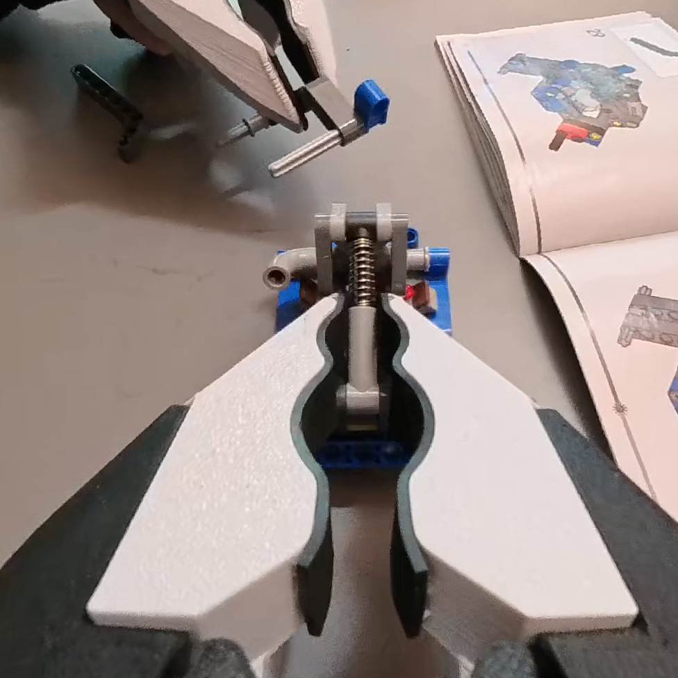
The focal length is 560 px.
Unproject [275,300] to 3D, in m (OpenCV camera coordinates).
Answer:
(-0.022, -0.013, 0.203)

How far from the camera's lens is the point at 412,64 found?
0.871 ft

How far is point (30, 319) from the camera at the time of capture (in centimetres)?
20.6

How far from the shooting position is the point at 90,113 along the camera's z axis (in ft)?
0.862

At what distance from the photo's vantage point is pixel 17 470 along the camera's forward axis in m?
0.177

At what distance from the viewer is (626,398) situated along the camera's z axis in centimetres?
16.4

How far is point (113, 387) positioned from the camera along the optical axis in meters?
0.190

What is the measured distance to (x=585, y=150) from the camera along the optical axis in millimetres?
206

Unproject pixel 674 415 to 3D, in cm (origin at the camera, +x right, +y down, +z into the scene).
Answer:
(10.0, 2.3, 16.1)

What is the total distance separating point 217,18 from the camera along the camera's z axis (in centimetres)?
17.4

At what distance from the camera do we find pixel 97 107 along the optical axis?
0.264 meters
